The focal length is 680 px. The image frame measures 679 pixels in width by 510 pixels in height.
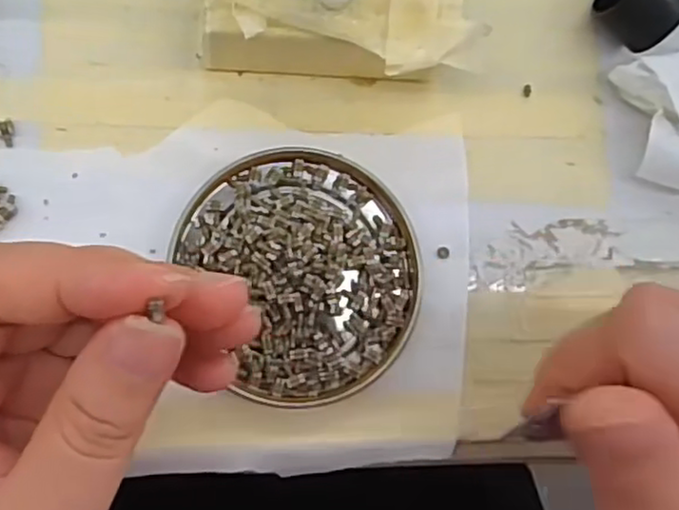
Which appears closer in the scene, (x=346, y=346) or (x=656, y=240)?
(x=346, y=346)

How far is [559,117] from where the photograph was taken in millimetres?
244

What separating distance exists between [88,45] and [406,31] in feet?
0.343

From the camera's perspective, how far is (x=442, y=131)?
0.235 metres

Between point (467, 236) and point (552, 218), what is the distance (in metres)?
0.031

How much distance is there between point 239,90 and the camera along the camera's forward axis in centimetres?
22.4

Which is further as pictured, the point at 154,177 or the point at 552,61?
the point at 552,61

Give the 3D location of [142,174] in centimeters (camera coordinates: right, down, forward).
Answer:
(-6.5, -2.7, 21.4)

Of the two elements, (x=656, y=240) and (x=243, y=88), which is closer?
(x=243, y=88)

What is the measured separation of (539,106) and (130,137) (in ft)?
0.466

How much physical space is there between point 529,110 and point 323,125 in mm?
73

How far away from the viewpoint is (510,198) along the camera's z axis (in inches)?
9.42

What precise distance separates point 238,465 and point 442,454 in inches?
2.61

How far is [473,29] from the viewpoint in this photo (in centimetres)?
20.7

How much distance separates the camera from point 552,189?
0.795 ft

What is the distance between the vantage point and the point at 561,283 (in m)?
0.240

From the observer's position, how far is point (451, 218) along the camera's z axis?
23.3 centimetres

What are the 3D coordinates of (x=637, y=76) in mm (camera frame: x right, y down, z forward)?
(99, -61, 234)

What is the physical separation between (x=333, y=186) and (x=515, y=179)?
0.211 feet

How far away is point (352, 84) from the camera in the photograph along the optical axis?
0.754 feet

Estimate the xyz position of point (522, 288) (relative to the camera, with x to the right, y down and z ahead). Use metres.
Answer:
(0.061, 0.011, 0.237)
